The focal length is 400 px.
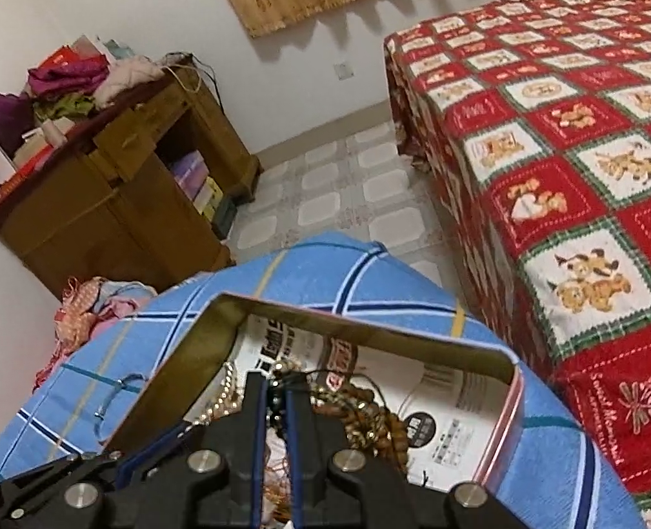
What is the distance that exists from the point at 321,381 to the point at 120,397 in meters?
0.196

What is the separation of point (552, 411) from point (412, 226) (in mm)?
1178

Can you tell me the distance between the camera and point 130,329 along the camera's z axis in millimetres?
359

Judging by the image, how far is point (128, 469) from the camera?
0.152m

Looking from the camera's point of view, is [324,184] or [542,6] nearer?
[542,6]

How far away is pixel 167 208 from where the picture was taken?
122.9 cm

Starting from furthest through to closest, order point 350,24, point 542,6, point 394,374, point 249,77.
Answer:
point 249,77
point 350,24
point 542,6
point 394,374

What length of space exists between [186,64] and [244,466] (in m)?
2.043

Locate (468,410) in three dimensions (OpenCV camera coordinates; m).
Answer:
(0.068, 0.066, 0.167)

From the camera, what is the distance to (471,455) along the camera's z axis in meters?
0.152

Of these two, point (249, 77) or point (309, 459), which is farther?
point (249, 77)

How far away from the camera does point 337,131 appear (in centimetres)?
206.3

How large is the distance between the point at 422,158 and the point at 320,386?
1327mm

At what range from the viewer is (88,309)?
1.067m

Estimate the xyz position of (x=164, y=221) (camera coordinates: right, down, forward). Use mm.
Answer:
(-518, -144, 1202)

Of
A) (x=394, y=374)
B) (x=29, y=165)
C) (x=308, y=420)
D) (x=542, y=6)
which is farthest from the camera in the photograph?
(x=29, y=165)

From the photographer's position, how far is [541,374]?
230 millimetres

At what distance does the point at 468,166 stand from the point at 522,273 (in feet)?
0.571

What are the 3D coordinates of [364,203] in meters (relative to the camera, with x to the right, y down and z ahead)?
(0.153, -0.237, 1.529)

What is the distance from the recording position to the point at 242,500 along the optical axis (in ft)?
0.215

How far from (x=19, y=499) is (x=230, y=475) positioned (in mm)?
143

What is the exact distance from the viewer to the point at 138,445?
0.213m

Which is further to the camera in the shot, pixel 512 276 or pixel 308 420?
pixel 512 276
